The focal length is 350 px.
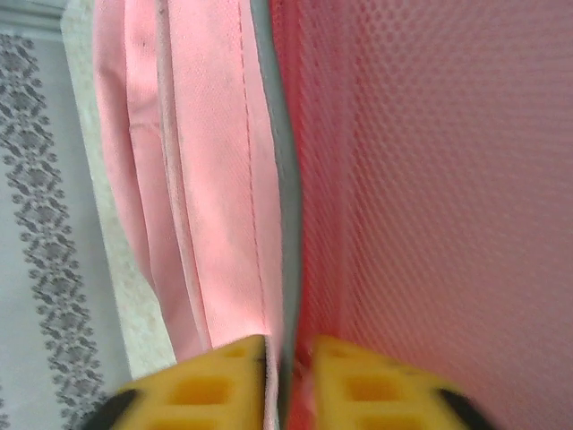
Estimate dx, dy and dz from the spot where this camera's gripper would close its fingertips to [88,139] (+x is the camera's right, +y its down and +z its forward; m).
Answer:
(-0.313, -0.153, 0.447)

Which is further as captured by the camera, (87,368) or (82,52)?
(87,368)

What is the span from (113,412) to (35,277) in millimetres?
633

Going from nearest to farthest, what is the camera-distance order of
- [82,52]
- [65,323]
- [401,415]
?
[401,415] < [82,52] < [65,323]

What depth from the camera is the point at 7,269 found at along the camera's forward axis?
0.537 meters

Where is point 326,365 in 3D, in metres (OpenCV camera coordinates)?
(0.008, 0.031, 0.072)

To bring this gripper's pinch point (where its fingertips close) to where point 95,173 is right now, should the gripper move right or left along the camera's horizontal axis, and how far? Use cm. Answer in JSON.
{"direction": "left", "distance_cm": 30.2}

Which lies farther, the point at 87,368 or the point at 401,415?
the point at 87,368

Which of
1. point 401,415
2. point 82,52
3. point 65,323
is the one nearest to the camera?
point 401,415

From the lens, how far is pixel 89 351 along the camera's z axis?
0.606m

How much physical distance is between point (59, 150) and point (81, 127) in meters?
0.065

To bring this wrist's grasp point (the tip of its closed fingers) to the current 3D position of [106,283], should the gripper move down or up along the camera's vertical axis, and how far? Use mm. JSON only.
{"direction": "down", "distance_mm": 87}

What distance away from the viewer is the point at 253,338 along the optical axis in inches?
3.40

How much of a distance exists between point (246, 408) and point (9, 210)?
0.644 meters

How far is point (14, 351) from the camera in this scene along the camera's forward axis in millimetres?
541

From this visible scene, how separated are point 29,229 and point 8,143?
0.451 feet

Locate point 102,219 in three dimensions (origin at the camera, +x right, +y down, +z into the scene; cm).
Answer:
(-29.8, 0.7, 55.9)

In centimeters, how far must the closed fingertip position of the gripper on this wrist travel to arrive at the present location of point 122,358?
66.4

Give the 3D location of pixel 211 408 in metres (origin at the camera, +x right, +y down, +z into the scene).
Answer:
(-0.013, 0.033, 0.058)

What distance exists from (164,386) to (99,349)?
0.666m

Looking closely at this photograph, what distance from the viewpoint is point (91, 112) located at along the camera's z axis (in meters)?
0.504

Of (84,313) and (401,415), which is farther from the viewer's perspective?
(84,313)

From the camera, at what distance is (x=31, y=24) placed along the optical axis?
55.0 centimetres

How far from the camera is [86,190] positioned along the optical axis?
60.5cm

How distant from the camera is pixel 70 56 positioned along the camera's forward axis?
536mm

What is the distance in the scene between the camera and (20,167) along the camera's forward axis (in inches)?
21.63

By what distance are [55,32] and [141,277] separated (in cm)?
44.1
